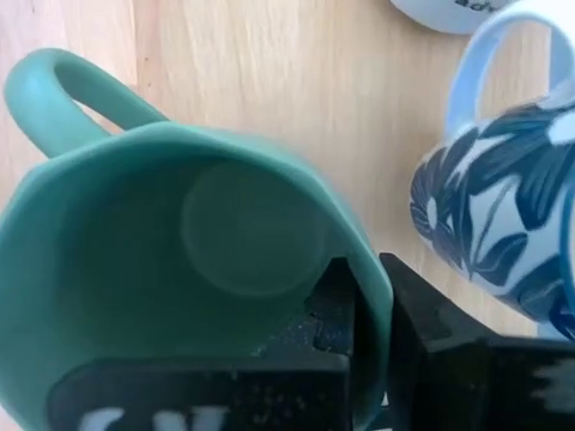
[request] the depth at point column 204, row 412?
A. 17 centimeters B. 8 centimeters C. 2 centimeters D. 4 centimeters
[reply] D
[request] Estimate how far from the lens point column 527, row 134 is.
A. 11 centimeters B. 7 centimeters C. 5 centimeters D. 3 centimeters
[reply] A
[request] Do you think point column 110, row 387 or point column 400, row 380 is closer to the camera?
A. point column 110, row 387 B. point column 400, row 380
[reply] A
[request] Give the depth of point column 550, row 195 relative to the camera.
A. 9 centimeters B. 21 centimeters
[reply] A
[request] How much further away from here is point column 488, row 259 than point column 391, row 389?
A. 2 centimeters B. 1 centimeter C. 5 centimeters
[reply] C
